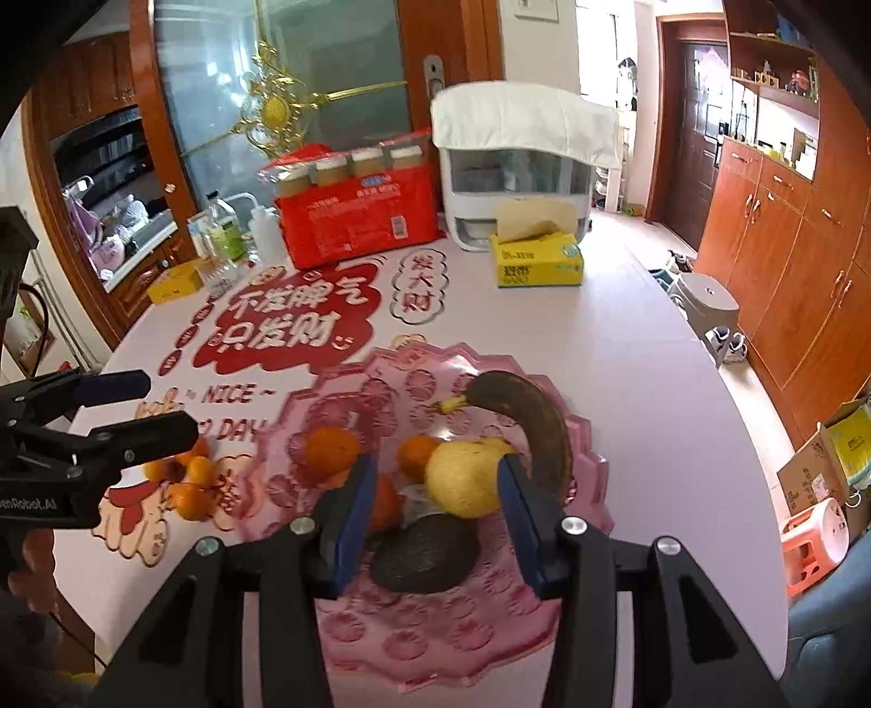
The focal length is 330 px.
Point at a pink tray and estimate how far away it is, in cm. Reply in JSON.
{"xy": [446, 638], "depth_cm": 16.5}
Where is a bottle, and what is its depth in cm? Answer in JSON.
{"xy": [225, 217], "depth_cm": 59.1}
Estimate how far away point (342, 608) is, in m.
0.186
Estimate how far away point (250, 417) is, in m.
0.356
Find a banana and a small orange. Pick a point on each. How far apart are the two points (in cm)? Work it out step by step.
Banana: pixel (500, 391), depth ≈ 25.7 cm
Small orange: pixel (412, 456), depth ≈ 26.7 cm
Difference across the image ≈ 8.8 cm
Depth difference = 26.7 - 25.7 = 1.0 cm
Straight-line distance = √(difference across the image² + depth difference²) = √(8.8² + 1.0²) = 8.9 cm
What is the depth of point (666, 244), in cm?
208.2
